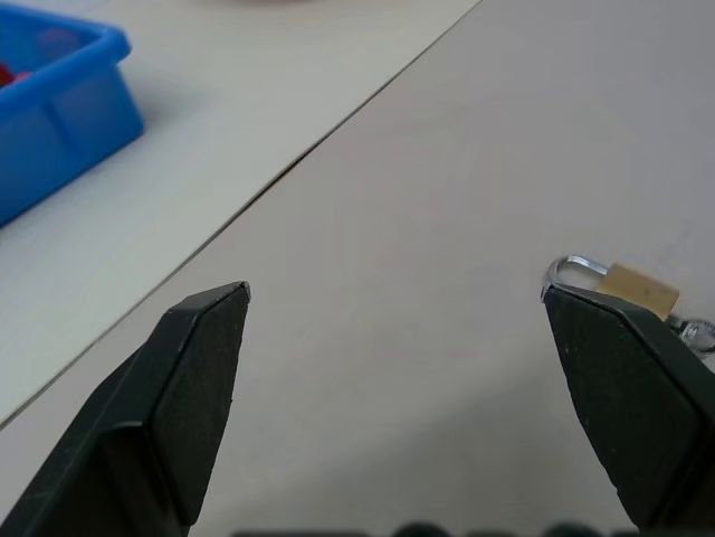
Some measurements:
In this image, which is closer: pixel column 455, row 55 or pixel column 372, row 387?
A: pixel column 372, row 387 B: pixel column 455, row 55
A
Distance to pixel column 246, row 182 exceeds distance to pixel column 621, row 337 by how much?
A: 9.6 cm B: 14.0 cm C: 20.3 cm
B
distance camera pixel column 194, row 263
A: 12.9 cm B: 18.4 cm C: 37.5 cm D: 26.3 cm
B
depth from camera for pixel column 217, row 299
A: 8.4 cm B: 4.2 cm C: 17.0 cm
A
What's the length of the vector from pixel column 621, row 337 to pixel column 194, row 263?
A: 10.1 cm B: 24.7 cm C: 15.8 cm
C
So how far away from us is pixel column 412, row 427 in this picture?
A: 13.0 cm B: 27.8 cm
A
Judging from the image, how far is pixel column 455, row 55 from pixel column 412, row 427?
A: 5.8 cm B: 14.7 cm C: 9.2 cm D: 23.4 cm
D
